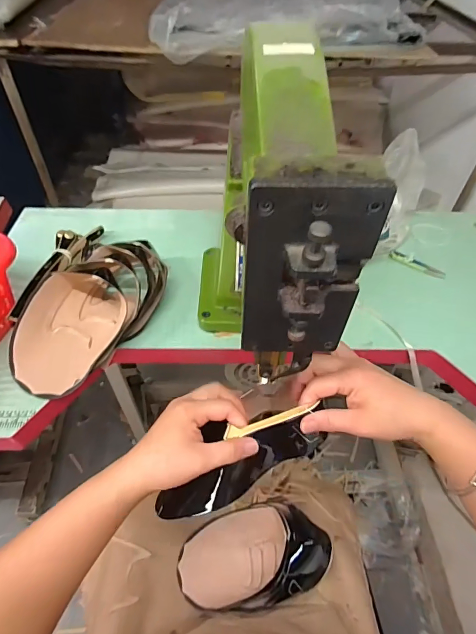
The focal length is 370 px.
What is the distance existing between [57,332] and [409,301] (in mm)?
595

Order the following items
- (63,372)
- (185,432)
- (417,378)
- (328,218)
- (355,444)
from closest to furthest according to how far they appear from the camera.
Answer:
(328,218) → (185,432) → (63,372) → (417,378) → (355,444)

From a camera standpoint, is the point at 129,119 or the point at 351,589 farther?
the point at 129,119

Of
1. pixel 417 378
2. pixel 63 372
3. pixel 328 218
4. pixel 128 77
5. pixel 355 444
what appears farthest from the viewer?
pixel 128 77

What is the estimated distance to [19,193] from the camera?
1454 millimetres

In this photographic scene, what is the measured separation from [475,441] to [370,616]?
343mm

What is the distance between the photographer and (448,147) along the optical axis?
4.833ft

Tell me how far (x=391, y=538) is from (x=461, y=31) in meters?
1.784

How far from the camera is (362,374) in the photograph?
1.101ft

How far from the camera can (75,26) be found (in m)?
1.115

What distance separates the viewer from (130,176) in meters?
1.623

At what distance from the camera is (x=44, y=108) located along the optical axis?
1.569 metres

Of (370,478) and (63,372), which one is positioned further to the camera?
(370,478)

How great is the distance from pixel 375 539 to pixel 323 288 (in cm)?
101.7

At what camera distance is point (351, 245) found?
215 mm

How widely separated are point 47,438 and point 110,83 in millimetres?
1596

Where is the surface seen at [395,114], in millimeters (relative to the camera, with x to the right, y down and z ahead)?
(811, -1044, 1904)

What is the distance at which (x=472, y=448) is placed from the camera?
0.308 m

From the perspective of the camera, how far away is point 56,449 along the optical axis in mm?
1127

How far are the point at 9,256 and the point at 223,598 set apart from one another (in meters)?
0.559

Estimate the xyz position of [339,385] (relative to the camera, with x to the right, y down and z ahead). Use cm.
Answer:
(9.3, 6.3, 34.0)

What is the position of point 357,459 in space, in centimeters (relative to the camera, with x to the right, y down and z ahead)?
(37.9, 45.5, 117.7)

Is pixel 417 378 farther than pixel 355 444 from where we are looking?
No
